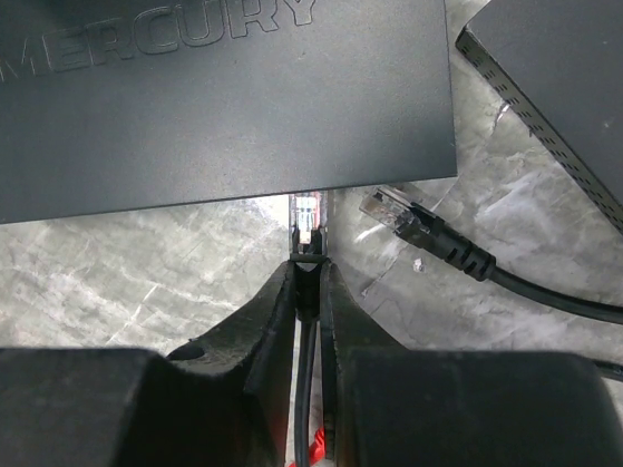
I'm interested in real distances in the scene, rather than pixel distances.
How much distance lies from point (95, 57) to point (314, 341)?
107mm

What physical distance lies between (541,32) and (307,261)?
88 mm

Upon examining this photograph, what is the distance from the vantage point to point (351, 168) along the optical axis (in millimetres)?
119

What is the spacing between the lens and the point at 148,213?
165mm

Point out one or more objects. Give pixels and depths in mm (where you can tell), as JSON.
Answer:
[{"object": "clear plug", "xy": [309, 219]}, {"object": "switch", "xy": [205, 75], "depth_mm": 122}, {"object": "loose black cable plug", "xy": [405, 219]}]

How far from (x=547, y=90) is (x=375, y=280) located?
0.079 m

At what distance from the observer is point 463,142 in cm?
13.5

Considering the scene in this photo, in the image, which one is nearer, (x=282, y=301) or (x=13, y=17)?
(x=282, y=301)

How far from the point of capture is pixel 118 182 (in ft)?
0.446

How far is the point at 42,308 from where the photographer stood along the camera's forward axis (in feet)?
0.614

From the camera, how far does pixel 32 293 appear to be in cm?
18.7

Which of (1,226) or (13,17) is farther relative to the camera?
(1,226)

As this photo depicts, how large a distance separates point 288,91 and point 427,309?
8.6 centimetres

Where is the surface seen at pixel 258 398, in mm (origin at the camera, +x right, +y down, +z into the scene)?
(-6, 20, 53)

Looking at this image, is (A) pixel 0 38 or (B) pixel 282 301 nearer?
(B) pixel 282 301

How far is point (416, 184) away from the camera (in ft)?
0.463

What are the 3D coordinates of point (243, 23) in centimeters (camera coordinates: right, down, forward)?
(-1.8, -5.6, 11.6)

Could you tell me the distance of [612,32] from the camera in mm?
98
